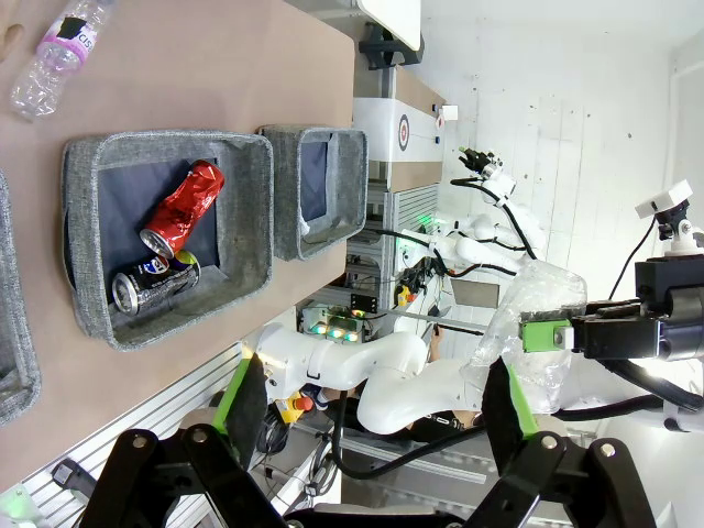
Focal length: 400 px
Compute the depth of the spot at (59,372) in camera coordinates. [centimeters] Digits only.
34.9
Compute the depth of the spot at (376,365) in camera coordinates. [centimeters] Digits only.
87.4
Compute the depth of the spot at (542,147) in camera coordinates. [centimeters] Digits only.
301.2
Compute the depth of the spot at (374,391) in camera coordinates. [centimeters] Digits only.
79.4
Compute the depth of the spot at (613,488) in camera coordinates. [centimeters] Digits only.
7.1
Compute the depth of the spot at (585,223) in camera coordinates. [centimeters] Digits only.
304.0
